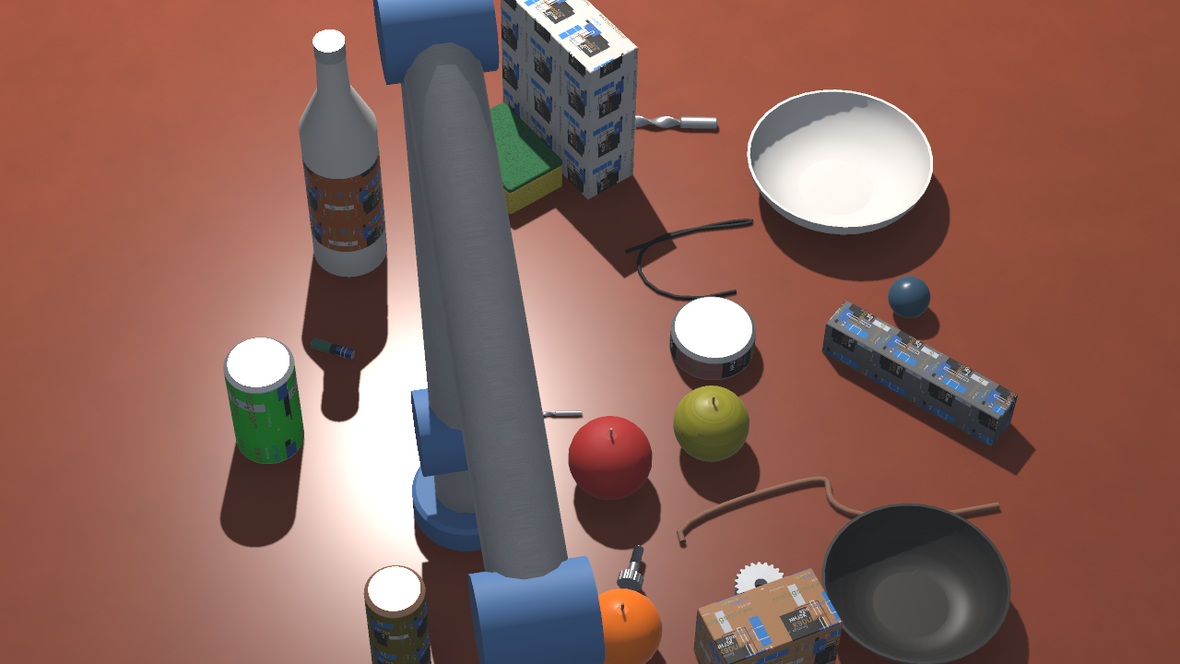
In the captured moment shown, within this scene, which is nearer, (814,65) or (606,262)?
(606,262)

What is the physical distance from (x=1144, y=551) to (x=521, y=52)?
807mm

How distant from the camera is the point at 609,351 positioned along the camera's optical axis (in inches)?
93.01

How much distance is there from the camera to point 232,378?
218.4cm

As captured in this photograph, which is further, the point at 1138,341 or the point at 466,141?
the point at 1138,341

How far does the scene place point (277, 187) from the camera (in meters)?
2.493

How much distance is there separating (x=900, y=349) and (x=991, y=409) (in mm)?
110

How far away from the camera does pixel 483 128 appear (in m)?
1.786

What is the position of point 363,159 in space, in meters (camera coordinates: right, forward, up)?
(-0.220, 2.293, 0.168)

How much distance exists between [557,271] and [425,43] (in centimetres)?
66.3

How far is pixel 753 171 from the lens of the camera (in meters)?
2.462

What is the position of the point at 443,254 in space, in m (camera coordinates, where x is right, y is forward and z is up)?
(-0.109, 1.762, 0.058)

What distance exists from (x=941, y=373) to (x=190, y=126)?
2.807 feet

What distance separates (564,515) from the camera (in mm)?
2240

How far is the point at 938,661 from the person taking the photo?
6.878 ft

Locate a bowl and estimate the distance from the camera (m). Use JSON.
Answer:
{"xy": [916, 584], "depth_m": 2.193}

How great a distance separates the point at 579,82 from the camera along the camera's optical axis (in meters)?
2.368
